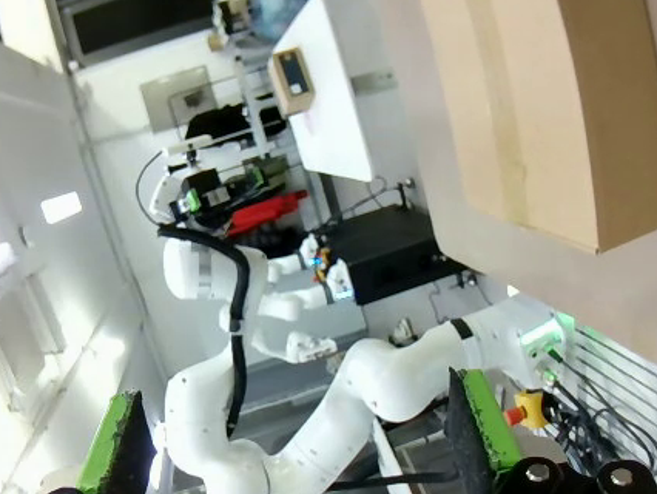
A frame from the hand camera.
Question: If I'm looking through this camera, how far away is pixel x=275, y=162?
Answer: 5.77 meters

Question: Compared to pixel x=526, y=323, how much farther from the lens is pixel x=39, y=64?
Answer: 3.53 meters

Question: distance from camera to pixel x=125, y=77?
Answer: 5.36 meters

